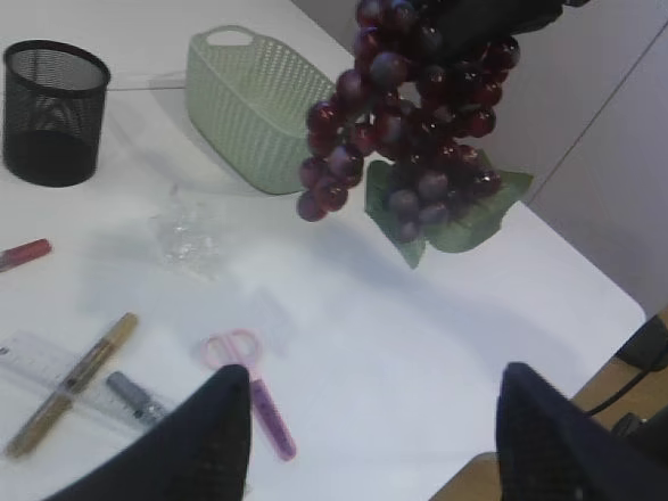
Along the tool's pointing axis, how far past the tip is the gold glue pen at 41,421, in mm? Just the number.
202
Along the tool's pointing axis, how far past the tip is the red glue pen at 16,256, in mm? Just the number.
314
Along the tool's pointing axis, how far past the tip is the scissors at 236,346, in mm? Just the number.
318
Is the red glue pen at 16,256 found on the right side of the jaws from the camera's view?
no
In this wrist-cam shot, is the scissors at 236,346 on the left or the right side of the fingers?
left
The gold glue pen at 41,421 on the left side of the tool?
yes
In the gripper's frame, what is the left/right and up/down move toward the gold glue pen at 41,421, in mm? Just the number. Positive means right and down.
-214, 161
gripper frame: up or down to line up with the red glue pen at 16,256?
down
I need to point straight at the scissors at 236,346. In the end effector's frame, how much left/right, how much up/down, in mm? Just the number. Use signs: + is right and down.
-114, 173
